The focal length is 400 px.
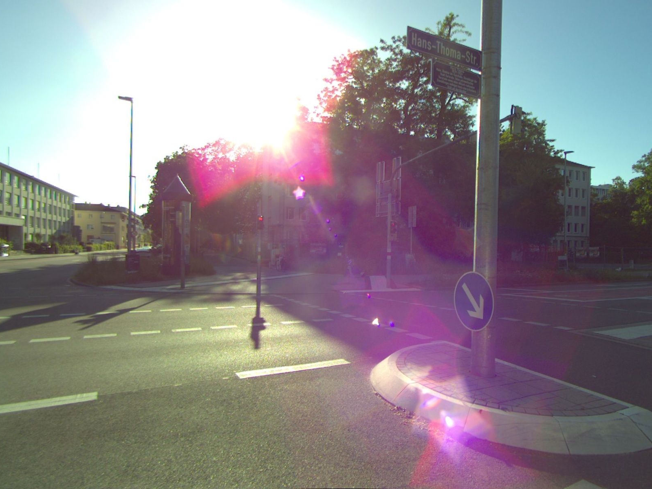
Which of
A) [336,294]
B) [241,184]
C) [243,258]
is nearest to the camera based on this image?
[336,294]

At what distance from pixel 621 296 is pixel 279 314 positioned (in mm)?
11416

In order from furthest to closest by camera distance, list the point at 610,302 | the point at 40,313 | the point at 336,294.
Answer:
1. the point at 336,294
2. the point at 610,302
3. the point at 40,313

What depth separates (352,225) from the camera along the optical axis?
2940 centimetres

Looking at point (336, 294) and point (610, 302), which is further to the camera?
point (336, 294)

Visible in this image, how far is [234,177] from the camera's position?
7068 cm

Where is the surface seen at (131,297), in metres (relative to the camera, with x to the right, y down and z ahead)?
(-6.23, 1.64, 13.16)

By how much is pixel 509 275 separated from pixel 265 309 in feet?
49.7

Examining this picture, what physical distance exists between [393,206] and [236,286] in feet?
25.6

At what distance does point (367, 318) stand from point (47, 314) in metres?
7.21

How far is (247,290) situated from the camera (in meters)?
16.0

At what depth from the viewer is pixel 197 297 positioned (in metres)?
13.2

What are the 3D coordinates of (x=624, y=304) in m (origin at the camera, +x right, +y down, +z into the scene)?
(8.16, 1.58, 10.59)

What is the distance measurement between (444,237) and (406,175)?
5371mm

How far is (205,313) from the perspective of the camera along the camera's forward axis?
9.40 meters

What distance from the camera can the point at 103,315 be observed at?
923cm

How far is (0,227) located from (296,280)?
5793cm

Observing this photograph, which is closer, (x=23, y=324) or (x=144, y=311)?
(x=23, y=324)

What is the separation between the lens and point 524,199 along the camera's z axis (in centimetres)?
3080

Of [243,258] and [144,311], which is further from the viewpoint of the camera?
[243,258]

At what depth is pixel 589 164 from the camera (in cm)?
7574

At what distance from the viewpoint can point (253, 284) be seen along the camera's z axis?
1805 centimetres

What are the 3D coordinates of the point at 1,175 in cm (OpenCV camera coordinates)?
(-5336, -1086, 6863)
